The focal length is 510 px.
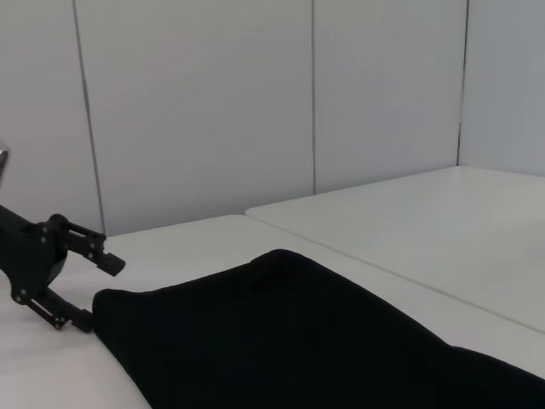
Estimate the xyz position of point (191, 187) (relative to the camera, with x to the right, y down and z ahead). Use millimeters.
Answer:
(-146, -31, 871)

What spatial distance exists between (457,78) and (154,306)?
867mm

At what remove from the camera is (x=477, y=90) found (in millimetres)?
1103

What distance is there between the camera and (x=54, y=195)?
2.522ft

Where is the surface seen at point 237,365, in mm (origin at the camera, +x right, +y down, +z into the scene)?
(-32, 126, 408)

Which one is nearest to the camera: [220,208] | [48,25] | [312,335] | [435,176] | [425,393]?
[425,393]

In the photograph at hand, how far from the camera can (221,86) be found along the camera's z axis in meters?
0.858

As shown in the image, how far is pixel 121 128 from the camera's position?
795 mm

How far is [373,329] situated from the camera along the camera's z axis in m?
0.455

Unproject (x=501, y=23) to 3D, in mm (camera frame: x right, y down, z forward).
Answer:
(446, -363, 1036)

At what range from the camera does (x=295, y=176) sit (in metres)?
0.969

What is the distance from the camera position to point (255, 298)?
20.56 inches

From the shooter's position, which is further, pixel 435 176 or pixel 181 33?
pixel 435 176

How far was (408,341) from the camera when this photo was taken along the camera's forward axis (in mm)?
436

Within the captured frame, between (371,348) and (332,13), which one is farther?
(332,13)

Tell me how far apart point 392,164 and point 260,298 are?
2.101 ft

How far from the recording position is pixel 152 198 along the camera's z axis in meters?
0.843

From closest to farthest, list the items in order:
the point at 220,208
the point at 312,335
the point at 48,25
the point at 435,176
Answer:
1. the point at 312,335
2. the point at 48,25
3. the point at 220,208
4. the point at 435,176

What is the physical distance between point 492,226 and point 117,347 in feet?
1.799

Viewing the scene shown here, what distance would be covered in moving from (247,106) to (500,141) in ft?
1.823

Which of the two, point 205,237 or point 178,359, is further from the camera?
point 205,237

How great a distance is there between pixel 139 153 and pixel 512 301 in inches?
22.48

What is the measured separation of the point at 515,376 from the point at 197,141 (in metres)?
0.612
